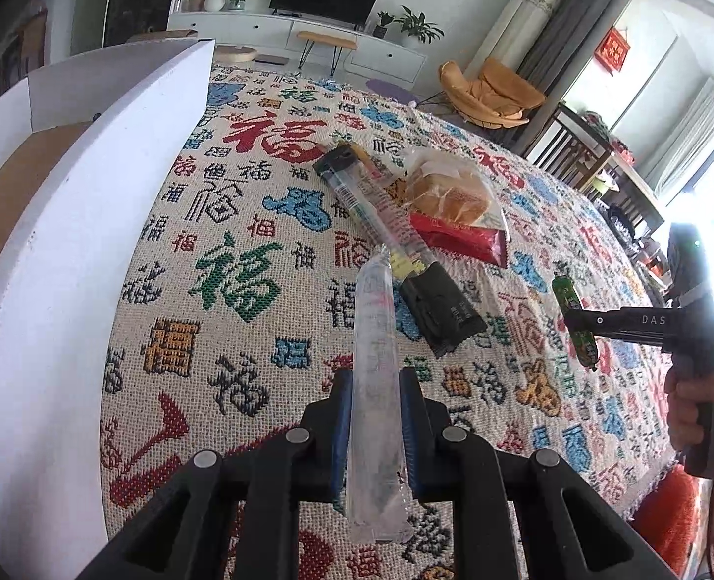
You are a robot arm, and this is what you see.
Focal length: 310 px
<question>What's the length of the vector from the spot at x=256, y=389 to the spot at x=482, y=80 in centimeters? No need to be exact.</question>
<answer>The distance is about 266 cm.</answer>
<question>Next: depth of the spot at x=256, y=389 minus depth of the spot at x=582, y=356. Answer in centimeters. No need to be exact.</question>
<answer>Around -6 cm, I think.</answer>
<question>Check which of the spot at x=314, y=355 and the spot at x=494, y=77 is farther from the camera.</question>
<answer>The spot at x=494, y=77, by depth.</answer>
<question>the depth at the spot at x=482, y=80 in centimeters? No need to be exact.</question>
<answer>It's roughly 188 cm from the lens.</answer>
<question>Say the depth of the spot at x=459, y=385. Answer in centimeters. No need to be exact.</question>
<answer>20 cm or so.</answer>
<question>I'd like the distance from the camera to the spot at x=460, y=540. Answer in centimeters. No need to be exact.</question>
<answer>The depth is 4 cm.</answer>
